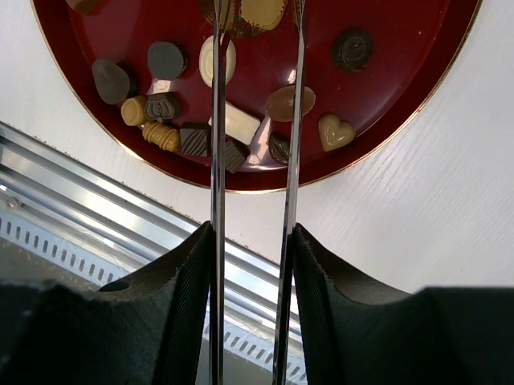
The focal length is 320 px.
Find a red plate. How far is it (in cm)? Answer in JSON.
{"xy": [418, 36], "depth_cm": 21.4}
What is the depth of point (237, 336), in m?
0.34
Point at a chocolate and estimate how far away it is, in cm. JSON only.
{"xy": [195, 134], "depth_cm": 24.9}
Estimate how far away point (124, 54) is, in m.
0.25
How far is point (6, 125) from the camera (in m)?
0.29
